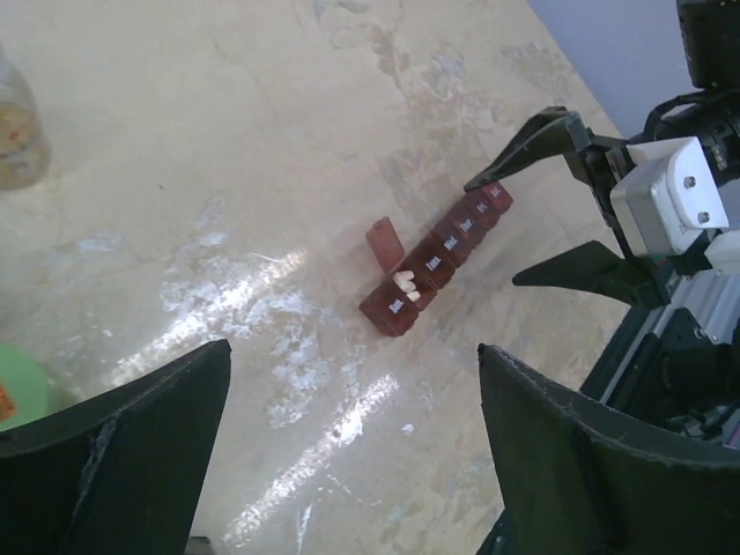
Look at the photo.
Prompt: Is the bottle at column 24, row 145 right of the gripper or left of it?
Response: left

Prompt: Estimate the distance between the camera and the bottle at column 24, row 145. I need it in inches. No need to be exact.
Response: around 10 in

